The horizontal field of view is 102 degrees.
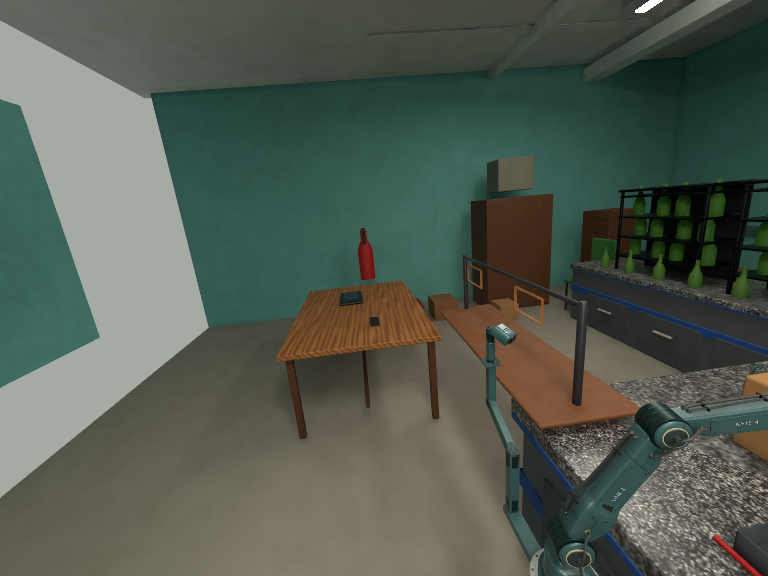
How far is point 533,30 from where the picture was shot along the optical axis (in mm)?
4042

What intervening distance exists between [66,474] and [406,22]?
18.495 feet

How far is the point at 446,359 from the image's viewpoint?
12.764ft

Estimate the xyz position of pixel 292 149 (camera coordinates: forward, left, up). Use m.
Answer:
(5.369, 1.564, 2.367)

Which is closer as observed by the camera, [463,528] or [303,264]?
[463,528]

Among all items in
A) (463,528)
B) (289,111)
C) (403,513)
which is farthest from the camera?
(289,111)

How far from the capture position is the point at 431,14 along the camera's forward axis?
11.876ft

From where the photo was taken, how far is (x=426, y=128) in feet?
18.030

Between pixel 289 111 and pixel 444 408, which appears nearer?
pixel 444 408

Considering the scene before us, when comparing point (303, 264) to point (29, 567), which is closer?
point (29, 567)

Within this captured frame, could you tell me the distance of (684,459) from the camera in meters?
1.124

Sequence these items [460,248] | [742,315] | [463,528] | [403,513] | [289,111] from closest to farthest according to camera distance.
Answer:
[463,528]
[403,513]
[742,315]
[289,111]
[460,248]

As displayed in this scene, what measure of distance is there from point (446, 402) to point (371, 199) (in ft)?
12.712

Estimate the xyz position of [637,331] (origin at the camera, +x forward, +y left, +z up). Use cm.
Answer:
(360.9, -291.1, -50.0)

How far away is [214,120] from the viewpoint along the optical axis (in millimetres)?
5153

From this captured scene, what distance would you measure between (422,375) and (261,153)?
449.5 cm

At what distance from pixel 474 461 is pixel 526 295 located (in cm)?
367.2

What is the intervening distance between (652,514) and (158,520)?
2751 mm

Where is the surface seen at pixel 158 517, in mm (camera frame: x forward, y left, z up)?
(2138, 1535, -1562)

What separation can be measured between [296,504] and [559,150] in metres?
6.657

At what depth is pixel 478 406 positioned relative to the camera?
295.6cm

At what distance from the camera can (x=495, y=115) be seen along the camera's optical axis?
5554 mm

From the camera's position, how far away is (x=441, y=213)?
5875 millimetres
